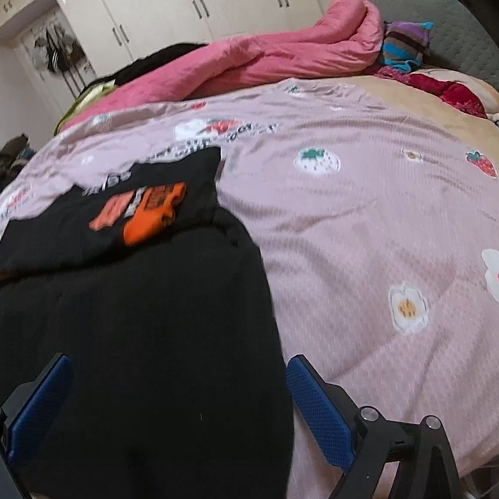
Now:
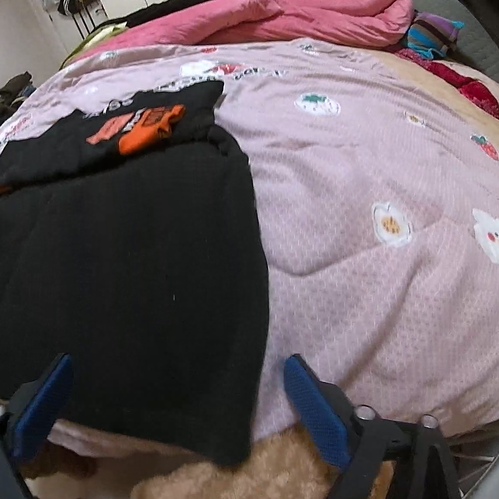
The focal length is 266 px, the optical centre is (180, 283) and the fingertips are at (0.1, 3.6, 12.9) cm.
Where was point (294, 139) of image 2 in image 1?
[302, 216]
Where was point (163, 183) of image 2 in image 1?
[175, 289]
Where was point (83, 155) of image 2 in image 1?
[87, 243]
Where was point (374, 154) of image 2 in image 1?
[381, 216]
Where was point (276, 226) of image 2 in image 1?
[295, 333]
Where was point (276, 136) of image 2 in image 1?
[283, 214]
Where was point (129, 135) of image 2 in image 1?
[132, 222]
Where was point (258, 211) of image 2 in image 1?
[277, 317]
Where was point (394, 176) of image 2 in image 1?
[404, 241]
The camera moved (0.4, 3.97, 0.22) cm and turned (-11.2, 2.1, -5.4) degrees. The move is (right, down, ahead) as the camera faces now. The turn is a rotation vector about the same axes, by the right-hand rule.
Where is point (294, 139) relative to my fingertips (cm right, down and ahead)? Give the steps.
Same point in image 1: (302, 216)
Lens distortion: too large to triangulate
Depth by eye: about 19.2 cm
Right of the camera: about 10.0 cm
Down from the camera: about -12.7 cm
From the fingertips = (right, down, depth) - fingertips = (10.0, -12.7, 19.2) - (0.1, 3.6, 12.9) = (9.9, -16.3, 6.3) cm
Would closing now pinch that exact spot? no
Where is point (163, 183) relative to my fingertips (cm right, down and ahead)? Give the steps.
Same point in image 1: (175, 289)
Lens distortion: too large to triangulate
Depth by eye: about 18.5 cm
Right of the camera: about -1.2 cm
Down from the camera: about -7.3 cm
From the fingertips = (right, down, depth) - fingertips = (-1.2, -7.3, 18.5) - (0.1, 3.6, 12.9) = (-1.3, -10.9, 5.6) cm
Would closing now pinch that exact spot? no
